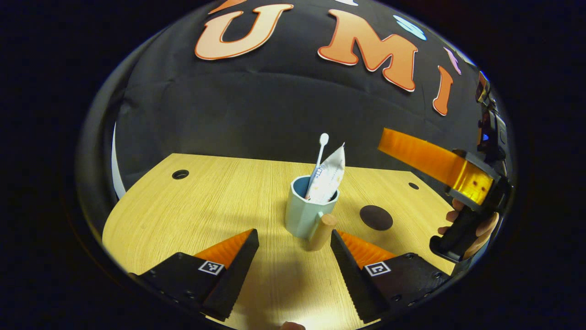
> Is the surface at (331, 65) less than 700 millimeters from the camera? Yes or no?
yes
> What's the distance to the surface at (199, 187) from the camera position? In mm, please.
333
> Please estimate how far the surface at (371, 189) lies from the surface at (331, 65). In mm, please.
460
> Please verify whether the lens is less than 200 millimeters from the surface at (359, 117). Yes or no?
no
> Taking depth into account, what's the distance between the surface at (312, 193) and the surface at (387, 250)? In mm, please.
233
